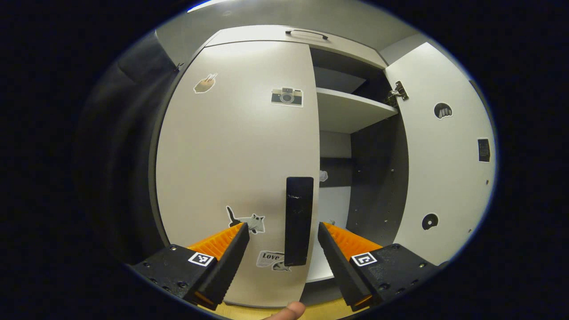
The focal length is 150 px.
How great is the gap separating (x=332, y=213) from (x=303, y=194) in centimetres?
43.0

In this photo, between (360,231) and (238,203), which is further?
(360,231)

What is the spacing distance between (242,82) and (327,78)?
33.6 centimetres

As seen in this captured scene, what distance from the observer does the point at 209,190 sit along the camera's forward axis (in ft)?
0.549

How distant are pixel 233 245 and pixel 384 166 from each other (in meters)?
0.402

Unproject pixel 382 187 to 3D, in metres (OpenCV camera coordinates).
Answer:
(0.278, 0.082, 0.325)

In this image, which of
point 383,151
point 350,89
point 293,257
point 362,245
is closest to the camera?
point 362,245

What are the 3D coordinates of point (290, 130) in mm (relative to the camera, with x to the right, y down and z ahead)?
(9, -48, 188)

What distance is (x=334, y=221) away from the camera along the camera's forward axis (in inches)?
19.69

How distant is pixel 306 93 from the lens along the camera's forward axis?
0.647ft

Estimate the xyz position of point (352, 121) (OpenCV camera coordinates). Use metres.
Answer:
(0.209, -0.140, 0.381)

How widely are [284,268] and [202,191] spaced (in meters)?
0.194

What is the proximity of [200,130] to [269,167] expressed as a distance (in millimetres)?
115

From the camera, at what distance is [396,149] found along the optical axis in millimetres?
277

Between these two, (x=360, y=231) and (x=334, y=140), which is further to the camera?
(x=334, y=140)

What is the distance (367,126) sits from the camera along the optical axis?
0.407m

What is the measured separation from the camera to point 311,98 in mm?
197

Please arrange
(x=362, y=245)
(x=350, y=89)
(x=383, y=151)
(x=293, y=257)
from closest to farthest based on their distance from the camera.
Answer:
(x=362, y=245) → (x=293, y=257) → (x=383, y=151) → (x=350, y=89)

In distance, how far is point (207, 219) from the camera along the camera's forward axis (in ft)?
0.538

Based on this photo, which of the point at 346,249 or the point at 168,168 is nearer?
the point at 346,249

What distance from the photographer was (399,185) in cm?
25.8

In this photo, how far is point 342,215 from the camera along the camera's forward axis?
504 millimetres

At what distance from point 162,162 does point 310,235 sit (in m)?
0.241
